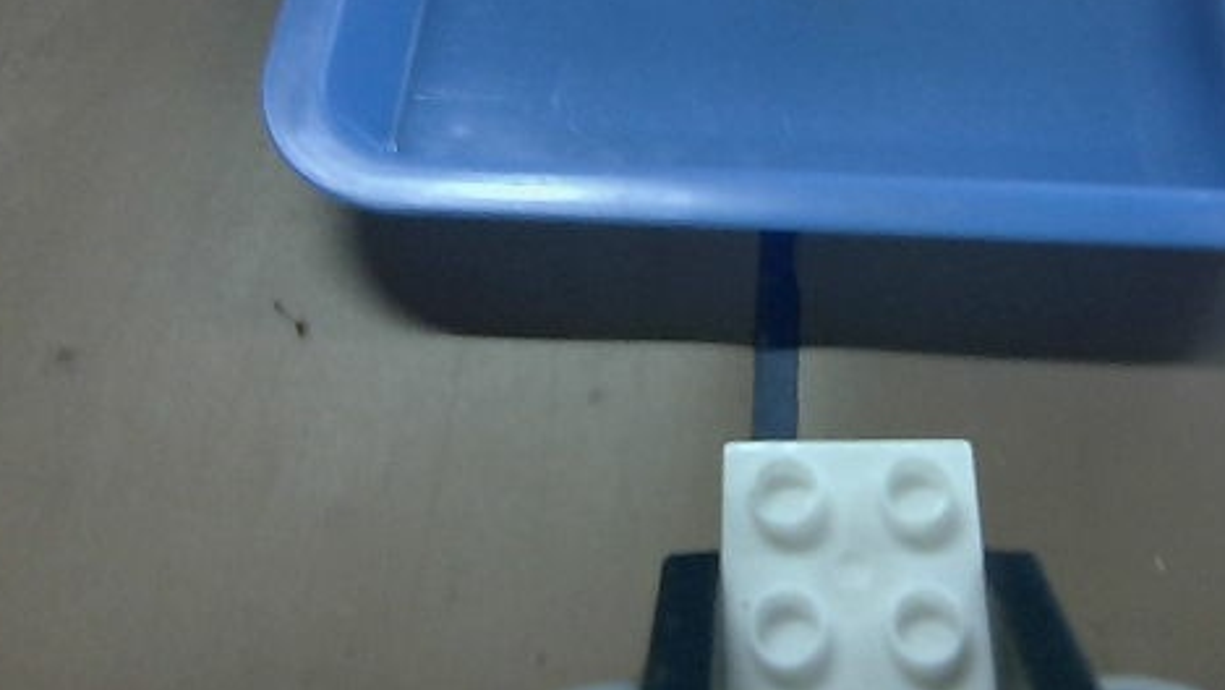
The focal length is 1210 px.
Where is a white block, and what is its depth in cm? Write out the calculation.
Location: (850, 539)
Edge pixels: (722, 586), (983, 586)
Size in pixels = 983 − 722 = 261 px
True size ≈ 3.0 cm
Distance = focal length × true size / size in pixels = 1210 × 3.0 / 261 = 13.9 cm
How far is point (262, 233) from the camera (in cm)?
29.0
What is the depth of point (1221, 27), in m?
0.329
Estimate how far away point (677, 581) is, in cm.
13.9
